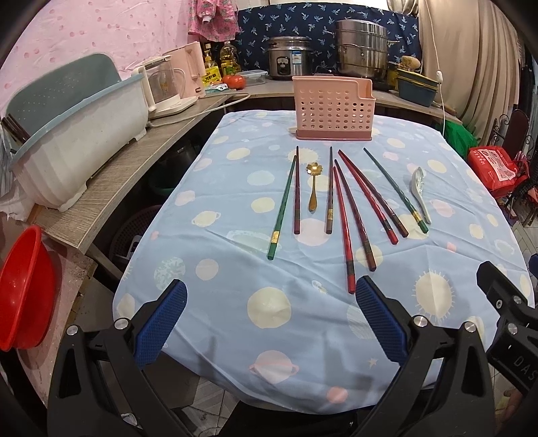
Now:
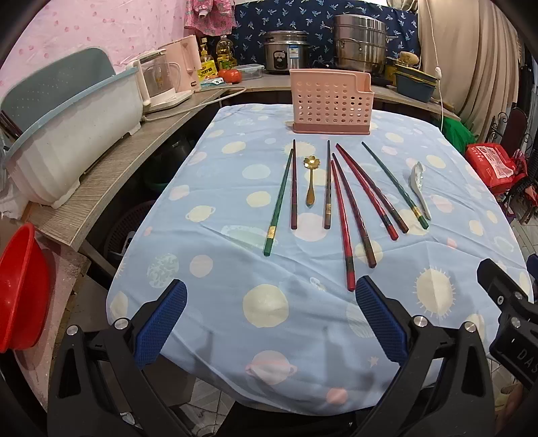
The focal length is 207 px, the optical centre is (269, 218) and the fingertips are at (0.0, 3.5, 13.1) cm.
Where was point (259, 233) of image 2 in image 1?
[263, 238]
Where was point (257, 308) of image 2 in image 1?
[261, 310]
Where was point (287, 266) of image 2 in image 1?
[291, 269]
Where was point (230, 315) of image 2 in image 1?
[235, 317]
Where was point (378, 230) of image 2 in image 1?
[378, 235]
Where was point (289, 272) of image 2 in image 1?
[292, 276]
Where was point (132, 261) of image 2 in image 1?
[139, 264]
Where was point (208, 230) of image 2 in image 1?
[213, 235]
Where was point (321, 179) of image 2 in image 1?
[323, 185]
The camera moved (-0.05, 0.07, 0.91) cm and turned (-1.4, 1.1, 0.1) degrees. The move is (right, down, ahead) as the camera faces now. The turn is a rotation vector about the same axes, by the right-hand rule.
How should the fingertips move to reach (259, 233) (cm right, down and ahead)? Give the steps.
In image 1: (263, 238)
Lens distortion: small
With the camera's turn undone = (263, 238) rotated by (1.4, -1.1, -0.1) degrees = (259, 233)
Parallax in x = 259 - 259 = 0 px, too small to triangulate
Depth ~ 25.7 cm
Right of the camera = (x - centre x) * depth / focal length = (259 - 269) * 25.7 / 207 = -1.2 cm
Down from the camera = (y - centre y) * depth / focal length = (233 - 218) * 25.7 / 207 = 1.9 cm
From the fingertips = (right, down, depth) - fingertips = (-1.2, 1.9, 25.7) - (0.0, 3.5, 13.1) = (-1.2, -1.6, 12.6) cm
Would closing now pinch that exact spot? no
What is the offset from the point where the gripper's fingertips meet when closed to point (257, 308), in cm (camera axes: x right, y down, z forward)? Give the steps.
In image 1: (261, 310)
Lens distortion: small
With the camera's turn undone = (261, 310) rotated by (1.4, -1.1, -0.1) degrees = (257, 304)
Parallax in y = 304 - 308 = -4 px, too small to triangulate
Depth ~ 19.2 cm
Right of the camera ~ -1.2 cm
Down from the camera ~ 9.0 cm
From the fingertips = (right, down, depth) - fingertips = (-1.2, 9.0, 19.2) - (0.0, 3.5, 13.1) = (-1.2, 5.5, 6.1) cm
Would closing now pinch that exact spot? no
